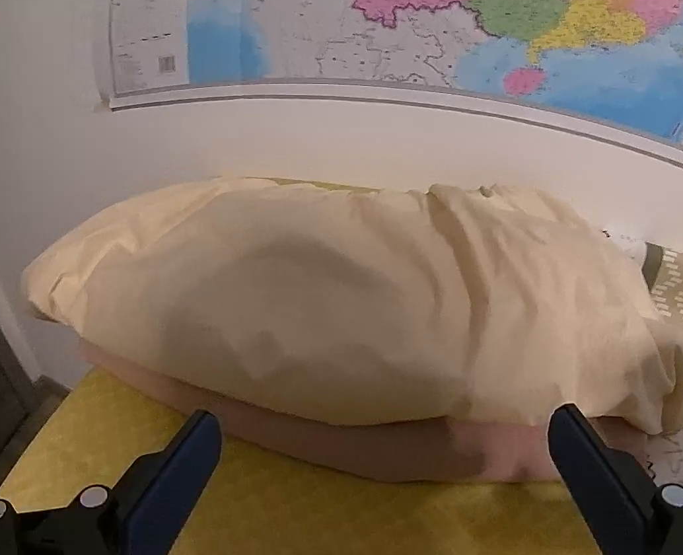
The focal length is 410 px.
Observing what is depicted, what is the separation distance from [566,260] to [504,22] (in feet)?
0.742

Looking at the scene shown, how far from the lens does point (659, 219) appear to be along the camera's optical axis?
0.310 metres

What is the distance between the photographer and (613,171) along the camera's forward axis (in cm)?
31.1

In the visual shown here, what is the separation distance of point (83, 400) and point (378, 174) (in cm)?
32.5

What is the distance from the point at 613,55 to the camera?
0.257 m

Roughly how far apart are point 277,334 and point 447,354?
0.082 meters

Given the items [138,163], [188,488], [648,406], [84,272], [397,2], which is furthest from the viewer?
[138,163]

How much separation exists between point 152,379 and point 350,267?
5.47 inches

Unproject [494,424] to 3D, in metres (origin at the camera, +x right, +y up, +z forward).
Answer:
(0.074, -0.072, 0.179)

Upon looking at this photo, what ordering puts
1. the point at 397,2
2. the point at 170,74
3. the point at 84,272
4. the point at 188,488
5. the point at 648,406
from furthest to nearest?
the point at 170,74 → the point at 397,2 → the point at 84,272 → the point at 648,406 → the point at 188,488

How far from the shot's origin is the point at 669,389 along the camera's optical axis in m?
0.165

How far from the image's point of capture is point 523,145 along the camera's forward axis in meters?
0.332

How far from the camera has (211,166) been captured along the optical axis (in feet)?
1.428

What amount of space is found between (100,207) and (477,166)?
0.514m

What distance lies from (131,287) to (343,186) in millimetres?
242

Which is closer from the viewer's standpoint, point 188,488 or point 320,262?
point 188,488

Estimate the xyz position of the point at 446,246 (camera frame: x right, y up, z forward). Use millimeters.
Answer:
(58, 18, 218)

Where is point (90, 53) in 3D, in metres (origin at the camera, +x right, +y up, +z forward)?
(-0.333, 0.289, 0.390)

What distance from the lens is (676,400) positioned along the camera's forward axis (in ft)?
0.551

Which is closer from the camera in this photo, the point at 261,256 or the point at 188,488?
the point at 188,488

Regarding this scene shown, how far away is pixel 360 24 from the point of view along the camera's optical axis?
31.3cm

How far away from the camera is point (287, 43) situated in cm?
33.9

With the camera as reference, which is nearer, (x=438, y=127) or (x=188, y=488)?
(x=188, y=488)
